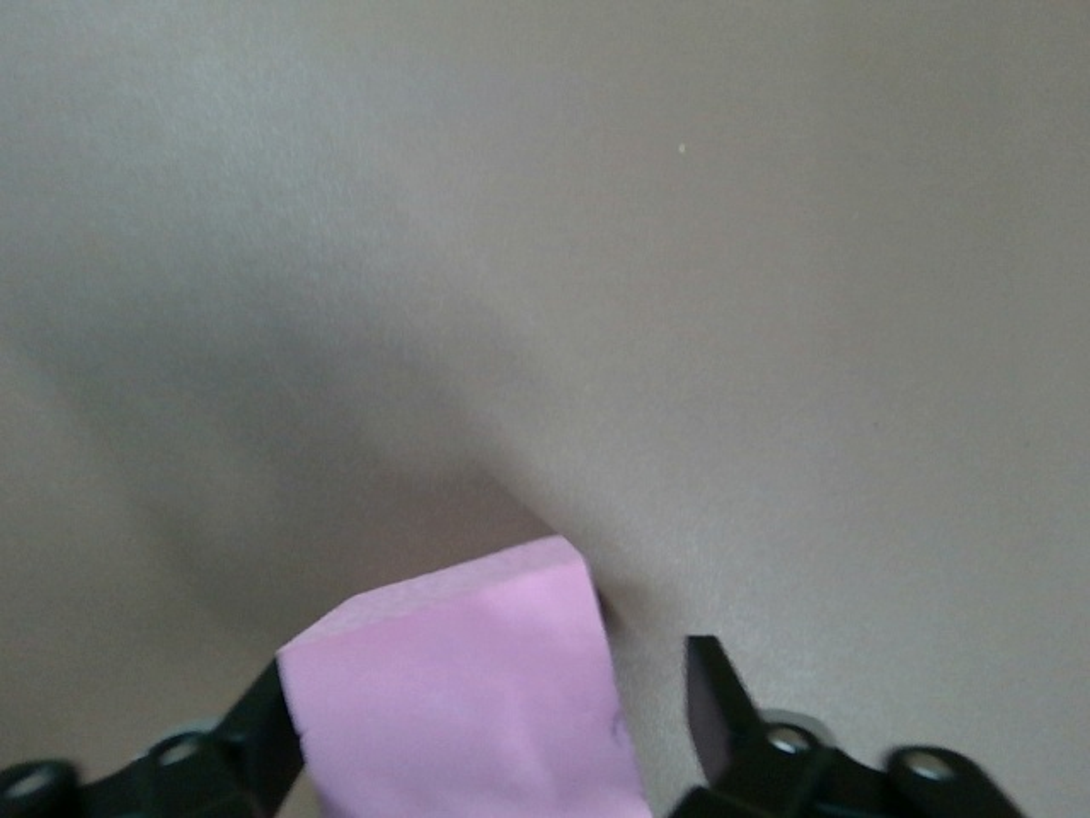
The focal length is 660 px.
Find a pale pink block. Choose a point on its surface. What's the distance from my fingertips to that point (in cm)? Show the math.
Where the fingertips would meet: pixel (505, 651), depth ≈ 16.4 cm
Pale pink block: pixel (452, 694), depth ≈ 11.9 cm
Ahead = object depth − fingertip depth = 11.9 − 16.4 = -4.5 cm
Right of the fingertips ≈ -0.7 cm
Down from the fingertips ≈ -0.8 cm
Straight-line distance = √(ahead² + right² + down²) = √((-4.5)² + (-0.7)² + (-0.8)²) = 4.6 cm
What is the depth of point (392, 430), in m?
0.183
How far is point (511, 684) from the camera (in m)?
0.121
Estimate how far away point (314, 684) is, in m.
0.121
